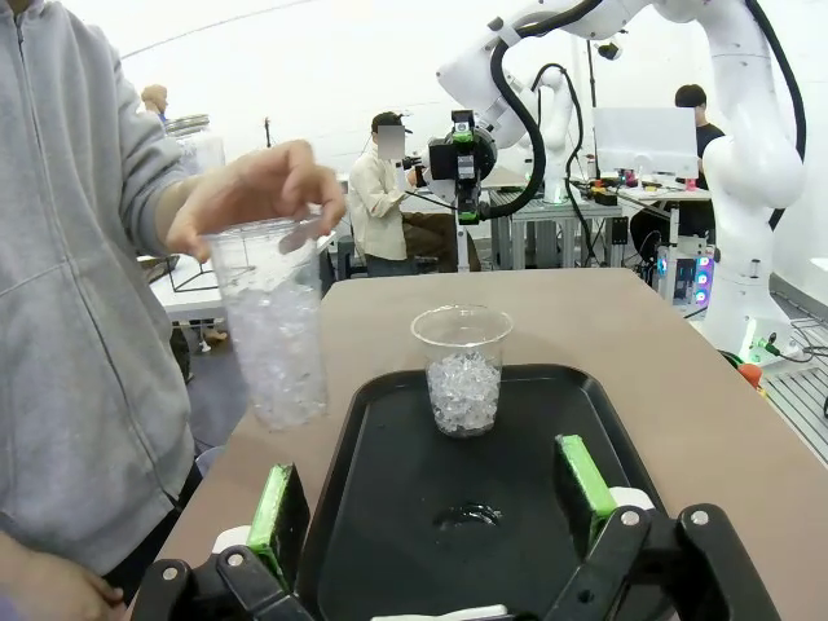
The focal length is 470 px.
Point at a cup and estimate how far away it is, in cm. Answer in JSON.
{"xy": [453, 382], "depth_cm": 40.5}
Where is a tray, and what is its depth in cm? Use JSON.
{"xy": [432, 524], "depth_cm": 33.6}
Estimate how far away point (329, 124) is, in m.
3.599
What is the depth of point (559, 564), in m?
0.284
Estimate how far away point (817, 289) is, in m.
2.325
